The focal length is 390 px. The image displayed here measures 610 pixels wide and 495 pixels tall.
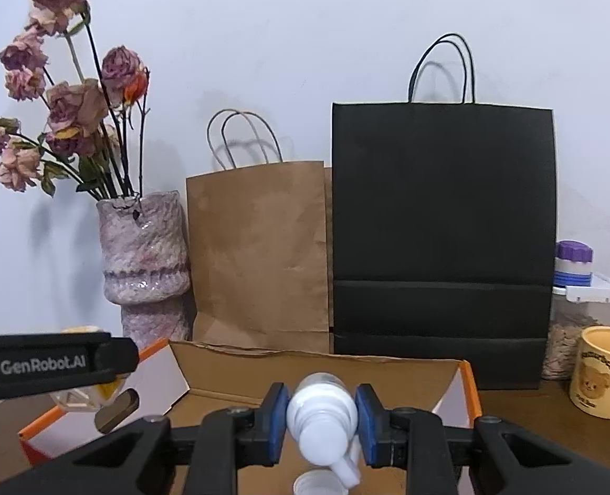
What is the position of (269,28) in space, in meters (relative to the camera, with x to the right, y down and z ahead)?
(-0.056, -0.333, 0.522)

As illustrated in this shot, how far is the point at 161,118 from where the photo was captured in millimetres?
583

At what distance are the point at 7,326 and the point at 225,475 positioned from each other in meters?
1.05

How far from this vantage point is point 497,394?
0.39 m

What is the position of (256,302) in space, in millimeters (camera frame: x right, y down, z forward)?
(-64, 72, 504)

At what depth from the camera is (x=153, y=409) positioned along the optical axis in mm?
367

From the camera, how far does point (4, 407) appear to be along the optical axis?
37.7 cm

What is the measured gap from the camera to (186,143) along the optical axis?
22.81 inches

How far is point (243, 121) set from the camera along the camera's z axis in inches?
21.79

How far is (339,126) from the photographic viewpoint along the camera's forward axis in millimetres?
420

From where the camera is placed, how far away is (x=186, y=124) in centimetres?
57.4

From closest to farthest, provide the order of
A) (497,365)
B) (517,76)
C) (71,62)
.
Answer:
(497,365)
(517,76)
(71,62)

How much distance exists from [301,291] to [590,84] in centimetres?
52.1

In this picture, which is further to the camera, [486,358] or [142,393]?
[486,358]

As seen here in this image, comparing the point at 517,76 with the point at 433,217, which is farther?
the point at 517,76

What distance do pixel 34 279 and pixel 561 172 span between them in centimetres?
100.8

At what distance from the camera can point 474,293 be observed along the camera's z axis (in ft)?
1.31

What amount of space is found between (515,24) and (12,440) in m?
0.83

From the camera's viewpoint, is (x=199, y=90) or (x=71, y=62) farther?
(x=71, y=62)

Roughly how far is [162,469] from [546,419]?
15.67 inches

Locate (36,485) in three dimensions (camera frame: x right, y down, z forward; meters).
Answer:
(-0.050, 0.040, 0.048)

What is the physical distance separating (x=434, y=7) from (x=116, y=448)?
0.60 meters

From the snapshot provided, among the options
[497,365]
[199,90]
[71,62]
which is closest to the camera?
[497,365]
